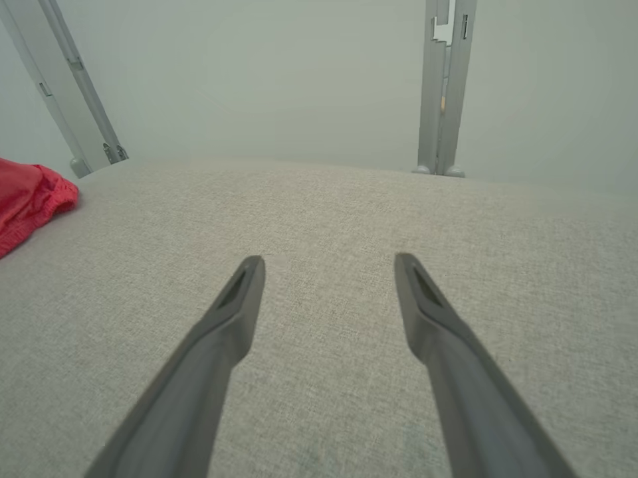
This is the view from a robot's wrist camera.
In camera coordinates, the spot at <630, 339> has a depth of 181 mm.
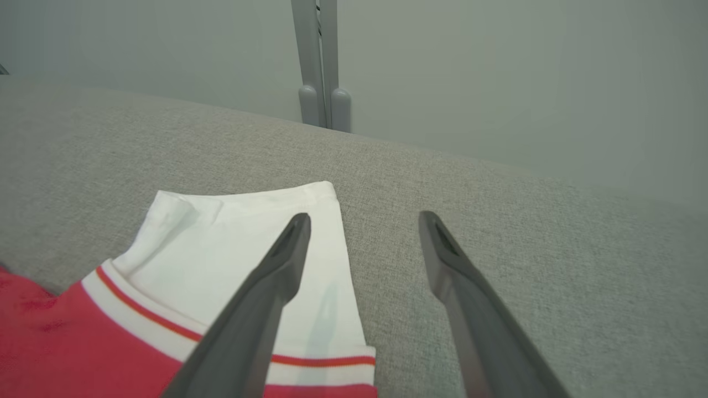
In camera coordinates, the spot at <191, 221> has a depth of 187 mm.
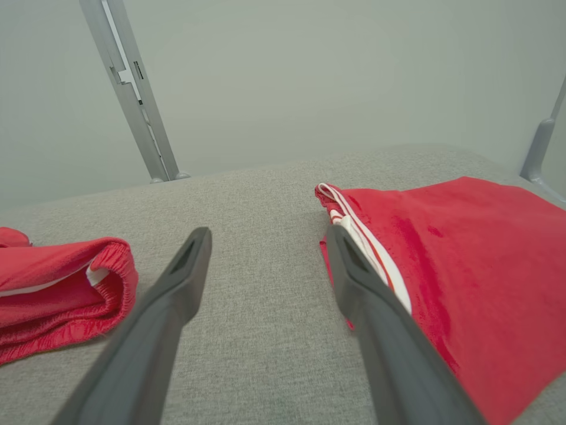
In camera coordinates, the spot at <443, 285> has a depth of 189 mm.
